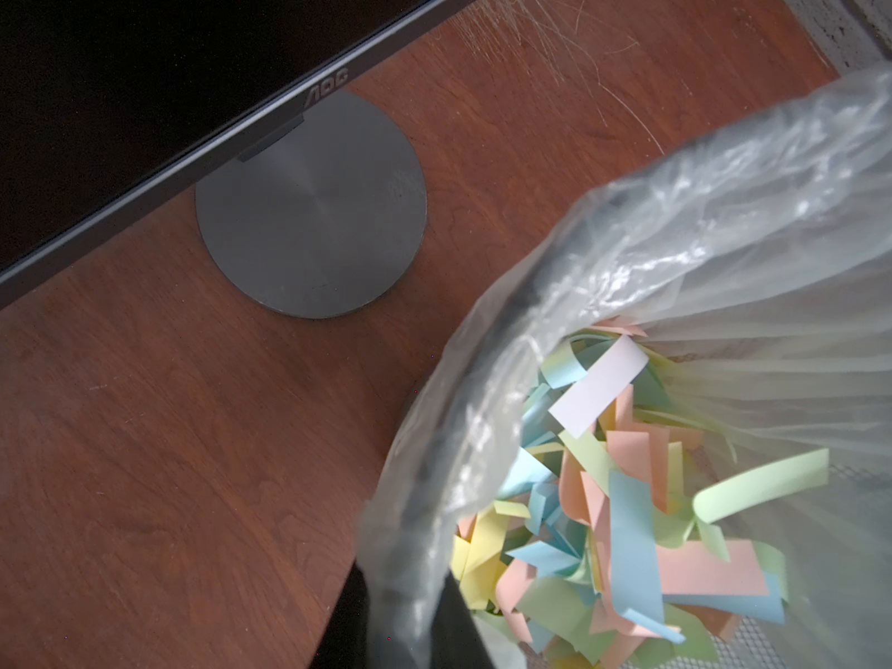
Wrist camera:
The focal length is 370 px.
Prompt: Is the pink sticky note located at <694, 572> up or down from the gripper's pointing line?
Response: down

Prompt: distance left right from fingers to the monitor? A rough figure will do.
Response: left 11 cm

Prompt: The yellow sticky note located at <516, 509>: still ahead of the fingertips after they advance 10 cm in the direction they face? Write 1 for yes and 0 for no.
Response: 0

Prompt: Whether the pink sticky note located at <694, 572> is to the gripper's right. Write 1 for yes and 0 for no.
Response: 1

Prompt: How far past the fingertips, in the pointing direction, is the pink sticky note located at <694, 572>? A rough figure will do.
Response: about 3 cm

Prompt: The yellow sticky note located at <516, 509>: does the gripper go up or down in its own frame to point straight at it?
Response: down

